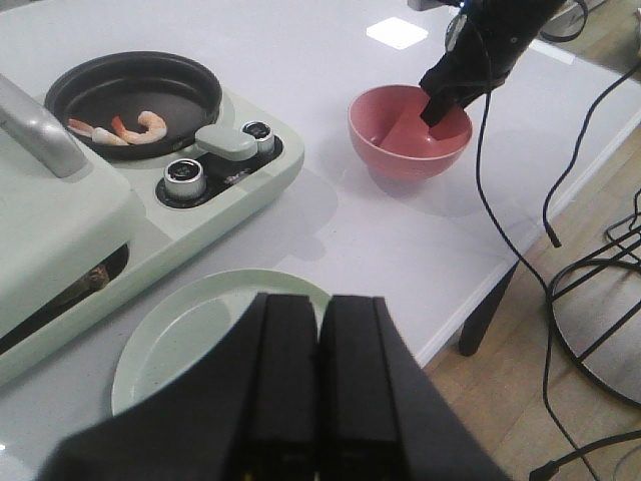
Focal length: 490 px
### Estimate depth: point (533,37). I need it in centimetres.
approx. 44.9 centimetres

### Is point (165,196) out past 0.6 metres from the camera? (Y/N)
N

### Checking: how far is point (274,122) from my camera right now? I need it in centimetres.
approx. 50.8 centimetres

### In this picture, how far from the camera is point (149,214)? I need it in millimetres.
approx. 407 millimetres

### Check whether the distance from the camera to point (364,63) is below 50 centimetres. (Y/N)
N

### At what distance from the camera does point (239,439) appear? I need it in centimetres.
approx. 6.9 centimetres

